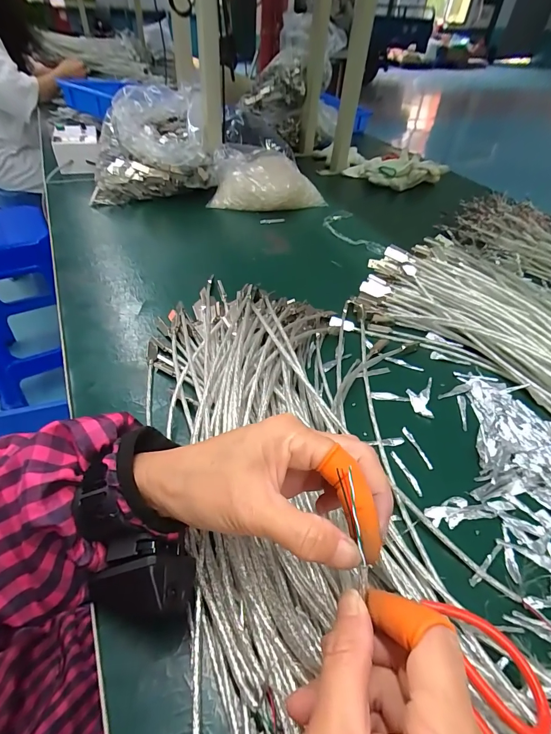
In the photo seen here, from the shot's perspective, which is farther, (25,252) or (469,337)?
(25,252)

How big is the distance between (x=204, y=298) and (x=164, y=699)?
40.0 cm

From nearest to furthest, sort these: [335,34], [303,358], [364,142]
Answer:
[303,358] → [335,34] → [364,142]

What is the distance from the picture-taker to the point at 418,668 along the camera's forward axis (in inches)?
5.24

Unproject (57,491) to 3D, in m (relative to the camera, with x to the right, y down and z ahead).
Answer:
(-0.128, 0.073, 0.216)

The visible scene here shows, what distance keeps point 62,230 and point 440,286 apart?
0.61 meters

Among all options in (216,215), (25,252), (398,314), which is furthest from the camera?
(25,252)

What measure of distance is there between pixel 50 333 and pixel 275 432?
5.525 ft

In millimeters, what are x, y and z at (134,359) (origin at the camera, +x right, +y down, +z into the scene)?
(-160, -9, 419)

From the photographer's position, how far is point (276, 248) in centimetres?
69.3

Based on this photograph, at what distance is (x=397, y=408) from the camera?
0.39m

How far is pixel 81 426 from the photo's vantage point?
0.758 ft

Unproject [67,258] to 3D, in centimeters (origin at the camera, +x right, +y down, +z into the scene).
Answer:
(-31.5, -16.5, 55.8)

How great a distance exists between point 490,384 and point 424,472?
0.15 m

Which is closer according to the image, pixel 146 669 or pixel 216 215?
pixel 146 669

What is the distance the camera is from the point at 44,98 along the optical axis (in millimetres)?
1362

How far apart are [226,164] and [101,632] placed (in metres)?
0.75

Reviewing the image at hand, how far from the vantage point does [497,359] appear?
1.433 ft

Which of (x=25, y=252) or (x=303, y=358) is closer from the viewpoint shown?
(x=303, y=358)

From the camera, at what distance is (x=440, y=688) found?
12.6 centimetres

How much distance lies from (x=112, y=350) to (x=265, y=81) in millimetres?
915

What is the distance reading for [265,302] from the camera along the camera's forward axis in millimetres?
465

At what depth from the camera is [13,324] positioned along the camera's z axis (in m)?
1.51
